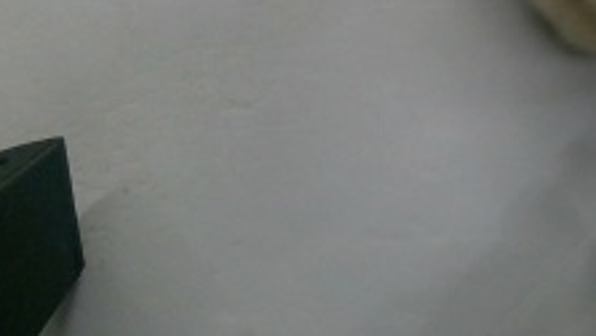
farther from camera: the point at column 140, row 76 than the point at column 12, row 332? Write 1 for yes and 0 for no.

1

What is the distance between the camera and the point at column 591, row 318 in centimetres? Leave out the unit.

9

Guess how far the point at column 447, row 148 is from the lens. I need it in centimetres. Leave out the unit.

11

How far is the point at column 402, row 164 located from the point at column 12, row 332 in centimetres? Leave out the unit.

7

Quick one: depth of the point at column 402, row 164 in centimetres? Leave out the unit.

11

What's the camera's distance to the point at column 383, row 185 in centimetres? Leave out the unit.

10

